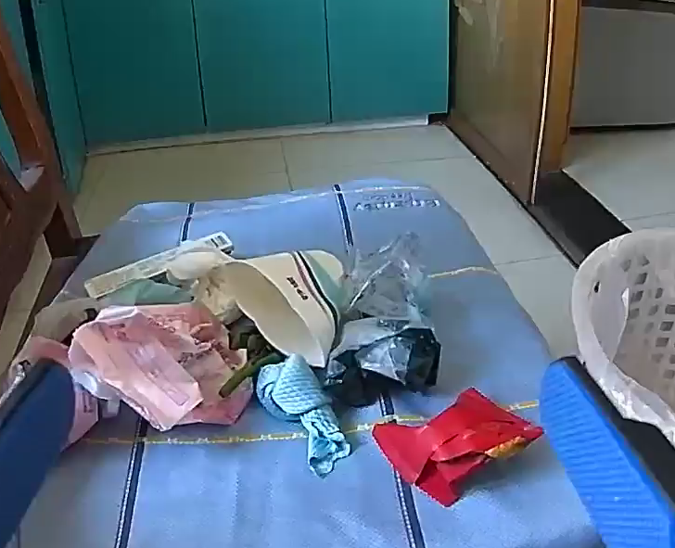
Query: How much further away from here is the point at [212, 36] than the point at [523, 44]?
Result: Approximately 0.30 m.
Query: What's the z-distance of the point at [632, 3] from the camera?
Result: Approximately 1.62 m.
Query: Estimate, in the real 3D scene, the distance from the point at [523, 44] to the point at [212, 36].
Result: Approximately 0.94 m.
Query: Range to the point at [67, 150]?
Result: Approximately 1.49 m.
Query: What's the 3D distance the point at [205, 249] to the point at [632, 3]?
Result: Approximately 1.88 m.
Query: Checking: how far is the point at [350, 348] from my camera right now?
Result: Approximately 0.35 m.
